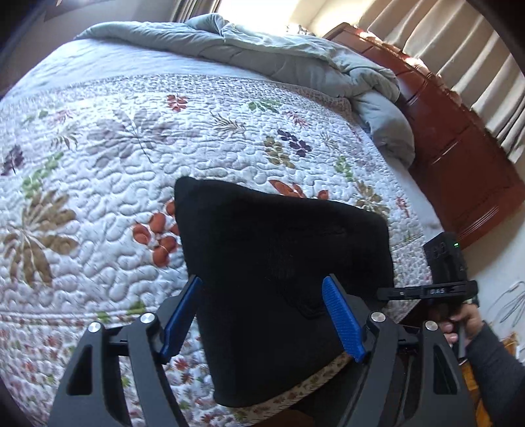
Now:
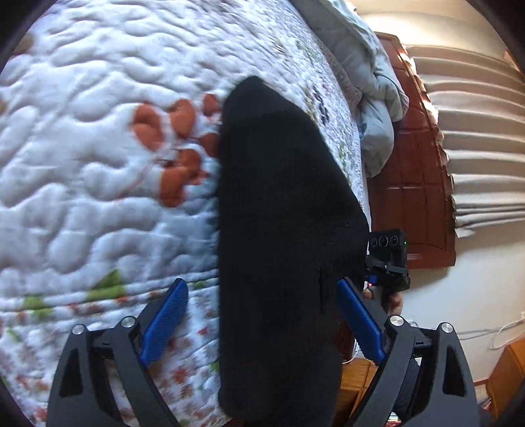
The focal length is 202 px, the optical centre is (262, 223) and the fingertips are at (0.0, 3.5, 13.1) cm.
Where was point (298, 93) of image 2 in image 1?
[253, 151]
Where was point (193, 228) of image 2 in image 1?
[178, 275]
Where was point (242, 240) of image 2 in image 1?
[208, 275]
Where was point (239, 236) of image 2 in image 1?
[206, 274]
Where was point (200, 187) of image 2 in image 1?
[177, 252]
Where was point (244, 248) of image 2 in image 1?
[210, 280]
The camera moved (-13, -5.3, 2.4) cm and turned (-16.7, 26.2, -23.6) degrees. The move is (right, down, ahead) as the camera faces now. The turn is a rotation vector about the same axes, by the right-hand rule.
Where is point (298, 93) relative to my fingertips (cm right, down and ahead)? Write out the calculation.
Match in image 1: (253, 151)
Lens distortion: significant, but it mostly cancels in the depth
Corrected for the turn = (253, 151) rotated by (16.7, -26.2, 23.6) degrees = (199, 44)
Parallax in x = 199 - 298 = -99 px
Pixels from centre = 199 - 262 = -63 px
Depth = (focal length × move right - pixels from centre × move ahead) / parallax = (202 × (-13) - (-63) × 2.4) / (-99) = (-2626 - (-151.2)) / (-99) = -2474.8 / (-99) = 25.0 cm
Right of the camera ≈ 5.4 cm
Down from the camera ≈ -19.2 cm
From the fingertips = (right, down, depth) - fingertips = (5.4, -19.2, 25.0) - (0.0, 3.5, 13.1) = (5.4, -22.7, 11.9) cm
If I closed now, would that point be between the fingertips? no
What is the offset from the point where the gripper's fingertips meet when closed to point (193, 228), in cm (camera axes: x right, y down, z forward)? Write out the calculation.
Match in image 1: (178, 275)
Lens distortion: too large to triangulate
Estimated depth ≈ 11.1 cm
Right of the camera ≈ -4.0 cm
Down from the camera ≈ 0.3 cm
From the fingertips = (right, down, depth) - fingertips = (-4.0, 0.3, 11.1) - (0.0, 3.5, 13.1) = (-4.0, -3.2, -2.0) cm
If I closed now, would that point be between the fingertips? no
